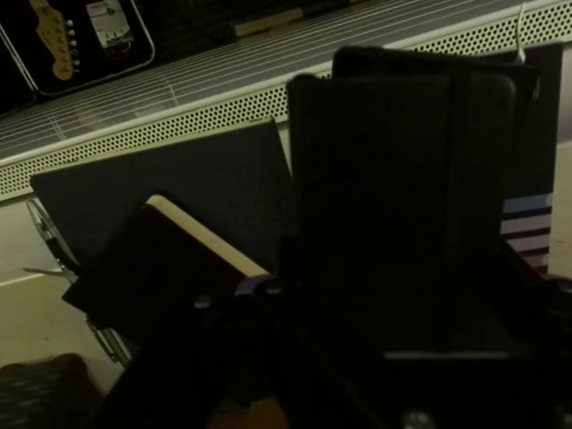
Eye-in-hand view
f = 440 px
Q1. Who's closer to the camera, the black book at (382, 161) or the surface at (63, 246)?
A1. The black book at (382, 161).

Q2. Compute the depth of the surface at (473, 230) in camera coordinates. No need to be exact.
A2. 0.14 m.

Q3. From the camera, how far is the surface at (367, 90)? No need to be exact.
A3. 0.12 m.

Q4. Of the surface at (304, 112) and the surface at (422, 359), which lies nearer to the camera?
A4. The surface at (422, 359).

Q5. If I drew a straight line from the black book at (382, 161) to the surface at (422, 359), how long would it be? No need to be exact.
A5. 0.06 m.

Q6. how far away is the surface at (367, 90) from the surface at (63, 246)
No need to be exact.
A6. 0.21 m.

Q7. Estimate the distance from the camera to the surface at (568, 310). No need to be exact.
A7. 0.10 m.

Q8. What's the depth to the surface at (106, 199)? No need to be exact.
A8. 0.25 m.

